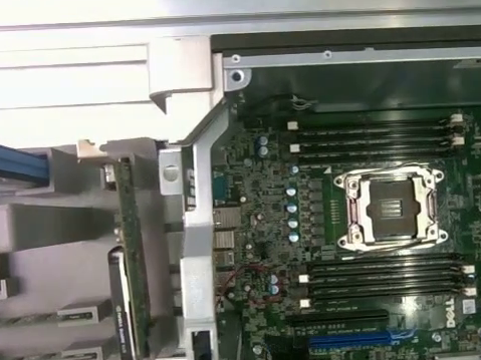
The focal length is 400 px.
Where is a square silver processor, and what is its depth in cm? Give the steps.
Position in the image: (391, 200)
Opposite edges: (348, 210), (436, 205)
Span in pixels = sqrt((436 - 348)**2 + (210 - 205)**2) = 88 px
True span ~ 8.2 cm
Depth = focal length * true span / span in pixels = 400 * 8.2 / 88 = 37.3 cm
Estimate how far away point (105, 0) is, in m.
0.384
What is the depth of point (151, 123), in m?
0.381
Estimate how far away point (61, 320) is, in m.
0.350
